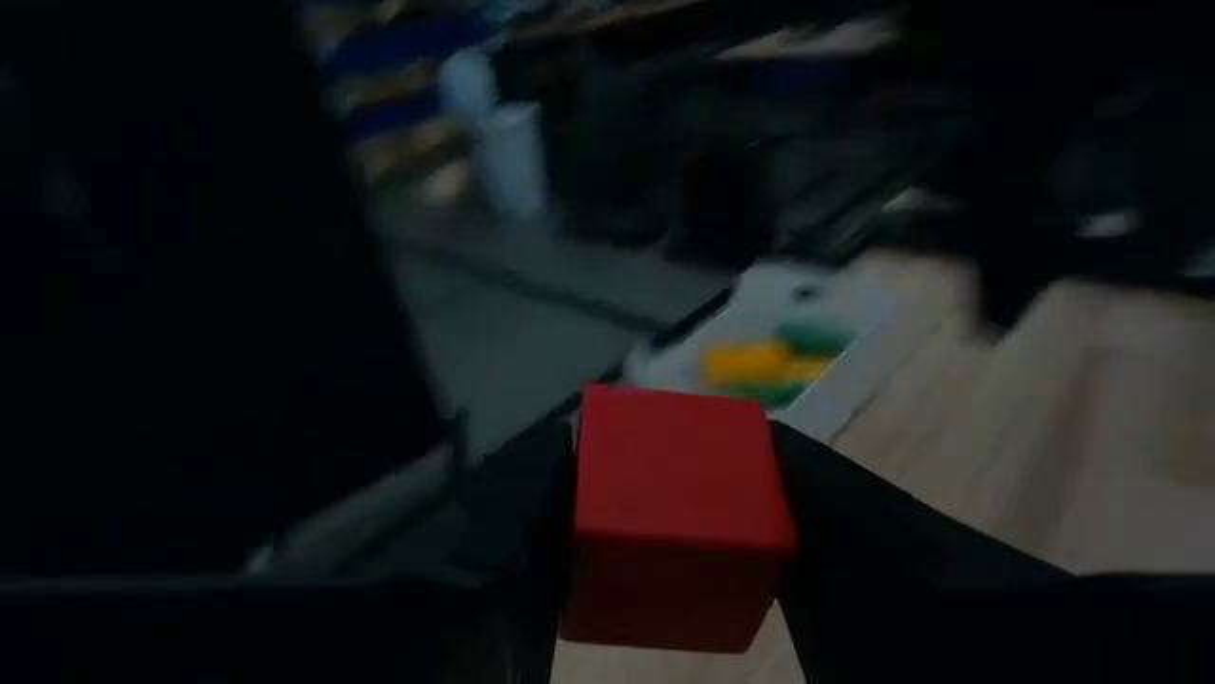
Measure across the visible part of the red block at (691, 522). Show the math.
True size ≈ 3.0 cm
Endpoints: (574, 512), (794, 531)
Apparent size = sqrt((794 - 574)^2 + (531 - 512)^2) = 221 px
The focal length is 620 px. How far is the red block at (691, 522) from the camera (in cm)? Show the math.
Distance = focal length * true size / apparent size = 620 * 3.0 / 221 = 8.4 cm
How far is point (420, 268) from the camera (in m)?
3.375
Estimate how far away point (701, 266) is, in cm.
284.6
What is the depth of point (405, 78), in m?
4.097
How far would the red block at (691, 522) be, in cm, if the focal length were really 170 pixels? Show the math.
Distance = focal length * true size / apparent size = 170 * 3.0 / 221 = 2.3 cm
